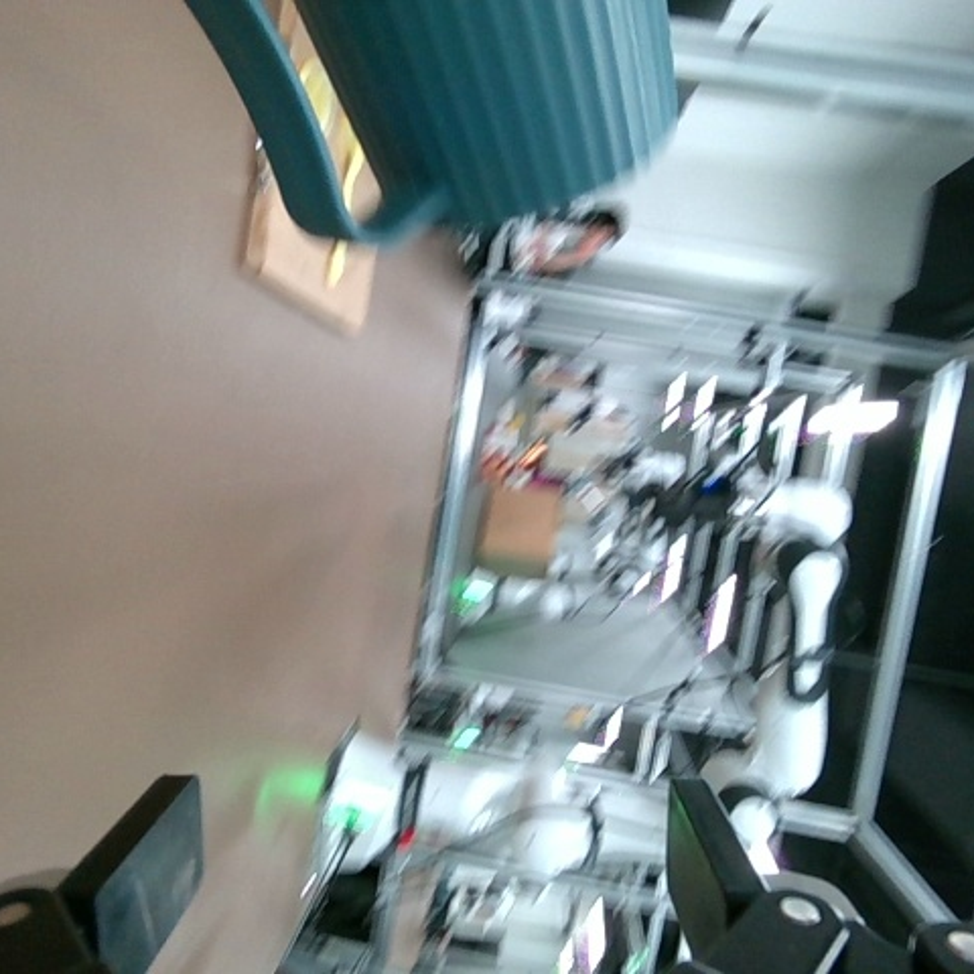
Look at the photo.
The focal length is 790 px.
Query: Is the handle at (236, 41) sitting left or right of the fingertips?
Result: left
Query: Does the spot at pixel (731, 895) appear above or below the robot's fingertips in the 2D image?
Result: below
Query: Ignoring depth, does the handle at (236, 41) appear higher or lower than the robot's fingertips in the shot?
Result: higher
